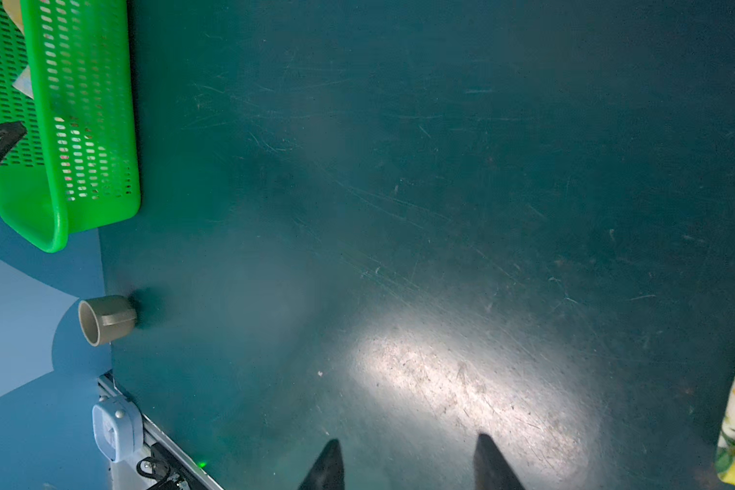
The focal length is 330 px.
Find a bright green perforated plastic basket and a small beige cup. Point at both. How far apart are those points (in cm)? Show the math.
Bright green perforated plastic basket: pixel (64, 187), depth ≈ 34.9 cm
Small beige cup: pixel (106, 314), depth ≈ 47.4 cm
Offset across the image ≈ 15.9 cm
Depth offset = 47.4 - 34.9 = 12.5 cm
Distance = √(offset across the image² + depth offset²) = √(15.9² + 12.5²) = 20.2 cm
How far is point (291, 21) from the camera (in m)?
0.280
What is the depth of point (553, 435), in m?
0.229
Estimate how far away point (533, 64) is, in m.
0.199
